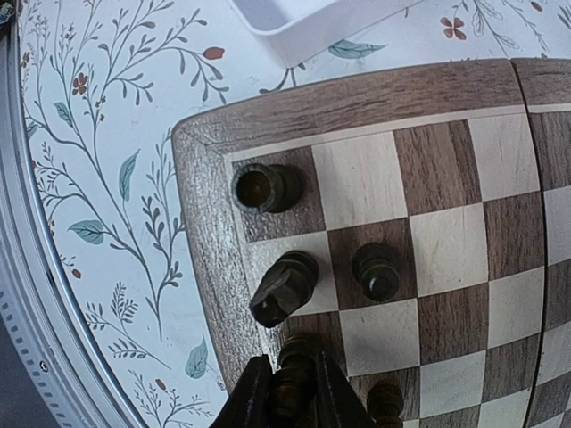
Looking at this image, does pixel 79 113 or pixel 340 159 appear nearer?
pixel 340 159

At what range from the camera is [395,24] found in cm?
11.9

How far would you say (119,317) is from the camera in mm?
156

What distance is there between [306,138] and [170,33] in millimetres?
105

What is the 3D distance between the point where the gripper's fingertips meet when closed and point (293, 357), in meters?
0.004

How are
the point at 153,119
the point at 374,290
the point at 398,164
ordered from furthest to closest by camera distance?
the point at 153,119 → the point at 398,164 → the point at 374,290

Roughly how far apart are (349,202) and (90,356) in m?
0.198

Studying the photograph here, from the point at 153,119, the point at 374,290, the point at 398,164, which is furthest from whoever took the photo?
the point at 153,119

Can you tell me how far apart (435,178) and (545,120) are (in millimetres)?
58

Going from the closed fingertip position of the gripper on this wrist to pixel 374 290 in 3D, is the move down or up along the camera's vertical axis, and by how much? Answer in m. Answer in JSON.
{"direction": "up", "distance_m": 0.031}

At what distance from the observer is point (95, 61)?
0.148 m

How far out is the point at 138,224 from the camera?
14.8 cm

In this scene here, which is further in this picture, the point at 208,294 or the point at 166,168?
the point at 166,168

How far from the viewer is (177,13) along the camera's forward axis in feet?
0.447

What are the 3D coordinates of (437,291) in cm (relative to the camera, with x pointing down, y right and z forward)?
(2.9, 5.6, 10.1)

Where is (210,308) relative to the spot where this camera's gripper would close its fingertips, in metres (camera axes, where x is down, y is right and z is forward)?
(-0.013, -0.033, 0.024)

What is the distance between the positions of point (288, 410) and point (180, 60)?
0.158 meters

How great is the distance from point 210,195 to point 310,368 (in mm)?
71

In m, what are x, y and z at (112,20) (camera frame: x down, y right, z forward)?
(-0.121, -0.110, 0.144)

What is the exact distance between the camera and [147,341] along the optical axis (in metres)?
0.153

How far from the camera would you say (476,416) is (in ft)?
0.327

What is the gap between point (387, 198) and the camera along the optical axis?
0.334 feet

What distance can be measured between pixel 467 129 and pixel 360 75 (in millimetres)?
44

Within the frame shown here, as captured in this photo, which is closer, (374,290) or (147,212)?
(374,290)

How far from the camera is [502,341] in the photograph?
9.6 centimetres

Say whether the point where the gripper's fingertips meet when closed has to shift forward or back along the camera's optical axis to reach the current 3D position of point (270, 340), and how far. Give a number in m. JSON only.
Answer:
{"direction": "forward", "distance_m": 0.020}

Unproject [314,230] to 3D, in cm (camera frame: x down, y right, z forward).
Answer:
(0.7, 1.0, 10.7)
